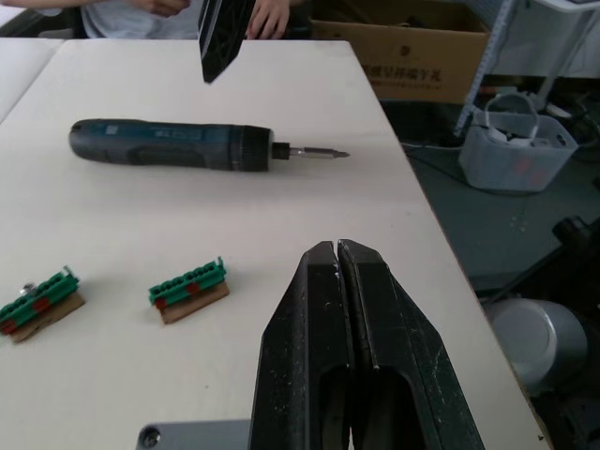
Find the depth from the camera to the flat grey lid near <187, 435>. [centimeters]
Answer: around 13.9 cm
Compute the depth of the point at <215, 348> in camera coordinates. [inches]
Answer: around 8.5 in
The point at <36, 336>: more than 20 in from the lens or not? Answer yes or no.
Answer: no
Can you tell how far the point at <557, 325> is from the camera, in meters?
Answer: around 0.343 m
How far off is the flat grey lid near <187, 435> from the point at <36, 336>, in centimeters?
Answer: around 13.6 cm
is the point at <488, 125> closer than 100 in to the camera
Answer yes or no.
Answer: yes
